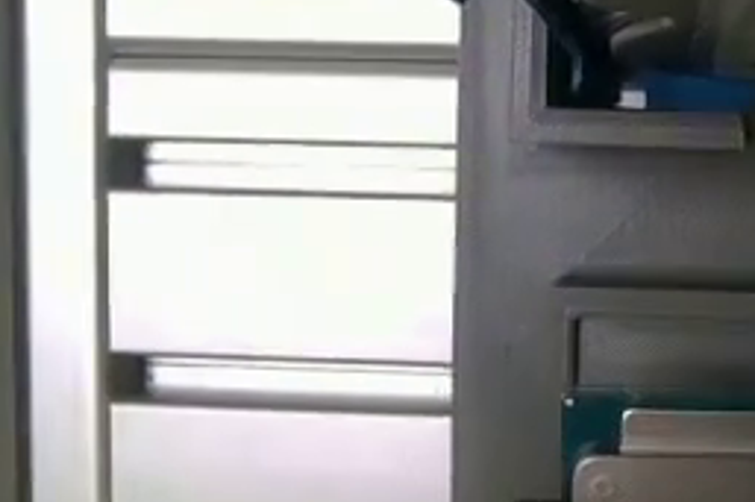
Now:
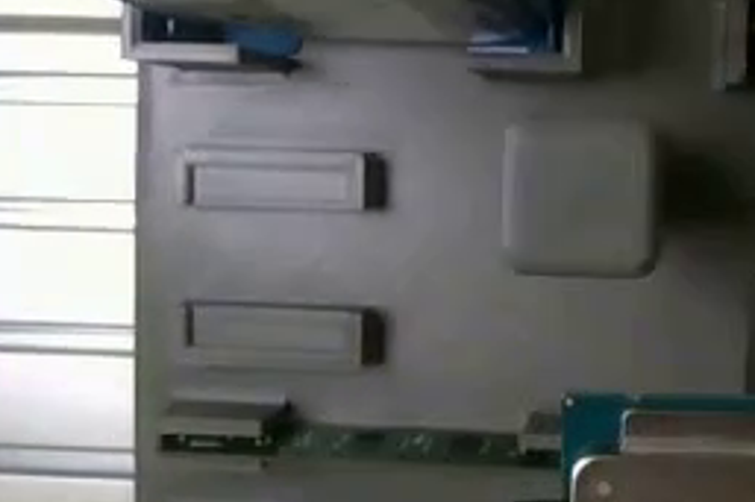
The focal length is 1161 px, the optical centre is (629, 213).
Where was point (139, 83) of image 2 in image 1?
[462, 163]
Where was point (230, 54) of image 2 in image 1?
[725, 131]
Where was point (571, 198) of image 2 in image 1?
out of view
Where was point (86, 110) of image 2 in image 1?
[355, 205]
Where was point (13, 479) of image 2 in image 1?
out of view
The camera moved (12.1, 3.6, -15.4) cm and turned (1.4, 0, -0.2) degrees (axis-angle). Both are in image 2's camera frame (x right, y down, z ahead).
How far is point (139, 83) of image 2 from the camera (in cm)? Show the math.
In image 1: (462, 163)
Lens distortion: small
With the camera's turn undone = (462, 163) rotated by (-1.4, 0, 0.2) degrees = (462, 191)
Parallax in x = 462 − 139 = 323 px
Pixels from centre = 462 − 629 = -167 px
Depth = (focal length × move right − pixels from centre × move ahead) ÷ parallax = (1161 × 12.1 − (-167) × (-15.4)) ÷ 323 = (14048.1 − 2571.8) ÷ 323 = 11476.3 ÷ 323 = 35.5 cm
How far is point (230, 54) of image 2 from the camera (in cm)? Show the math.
In image 1: (725, 131)
Lens distortion: small
With the camera's turn undone = (725, 131) rotated by (-1.4, 0, 0.2) degrees = (725, 160)
Parallax in x = 725 − 230 = 495 px
Pixels from centre = 725 − 629 = 96 px
Depth = (focal length × move right − pixels from centre × move ahead) ÷ parallax = (1161 × 12.1 − 96 × (-15.4)) ÷ 495 = (14048.1 − (-1478.4)) ÷ 495 = 15526.5 ÷ 495 = 31.4 cm
